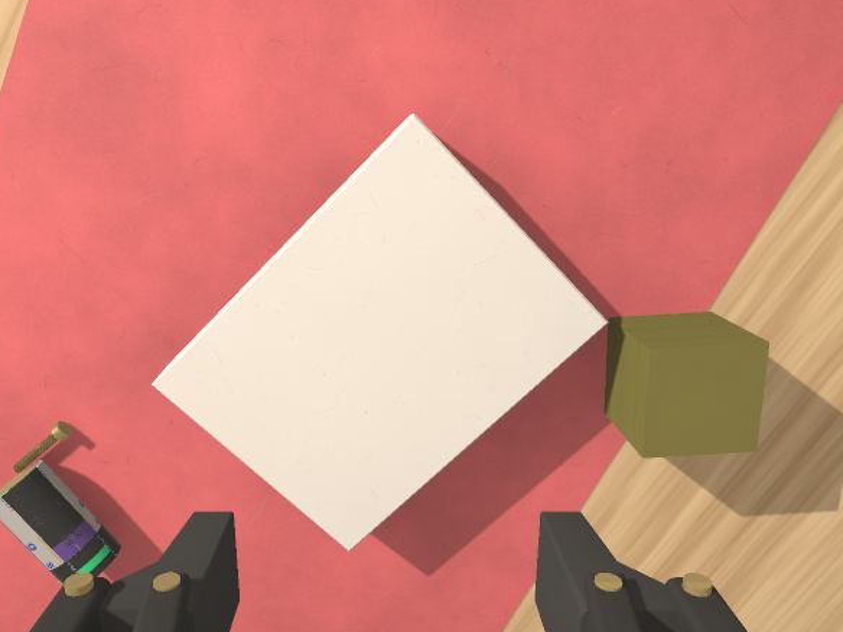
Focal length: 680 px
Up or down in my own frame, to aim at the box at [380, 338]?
up
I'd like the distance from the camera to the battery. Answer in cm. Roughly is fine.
27
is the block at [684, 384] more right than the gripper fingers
yes
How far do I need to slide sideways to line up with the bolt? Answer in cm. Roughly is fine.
13 left
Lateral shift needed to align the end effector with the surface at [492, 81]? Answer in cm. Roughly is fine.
4 right
